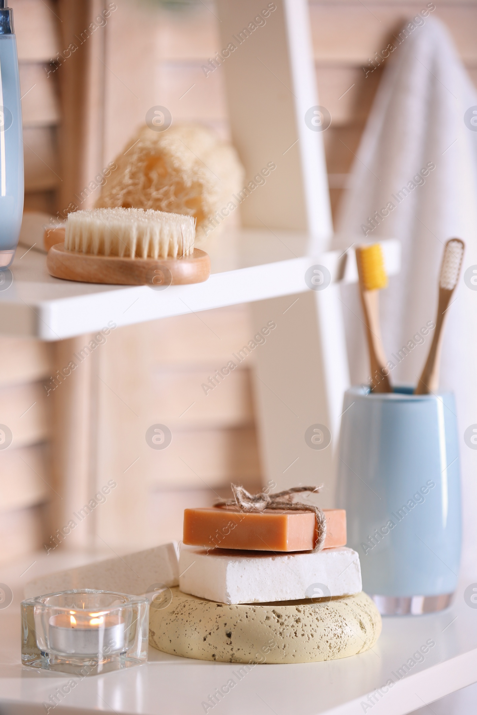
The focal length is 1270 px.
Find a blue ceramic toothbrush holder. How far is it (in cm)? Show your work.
Position in the image: (402, 495)
Edge pixels: (395, 388), (415, 613)
Size in pixels = √((415 − 395)² + (613 − 388)²) = 226 px
Physical size ≈ 12.1 cm
Depth = focal length × physical size / size in pixels = 1270 × 12.1 / 226 = 68.0 cm
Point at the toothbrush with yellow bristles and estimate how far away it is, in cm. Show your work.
Position in the image: (372, 310)
Edge pixels: (368, 246), (379, 392)
Size in pixels = √((379 − 368)² + (392 − 246)²) = 146 px
Physical size ≈ 8.2 cm
Depth = focal length × physical size / size in pixels = 1270 × 8.2 / 146 = 71.3 cm
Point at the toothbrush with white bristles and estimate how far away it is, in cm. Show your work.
Position in the image: (443, 305)
Edge pixels: (425, 394), (457, 238)
Size in pixels = √((457 − 425)² + (394 − 238)²) = 159 px
Physical size ≈ 8.7 cm
Depth = focal length × physical size / size in pixels = 1270 × 8.7 / 159 = 69.5 cm
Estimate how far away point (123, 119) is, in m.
0.841
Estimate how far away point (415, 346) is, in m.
0.899
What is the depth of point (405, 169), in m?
0.897
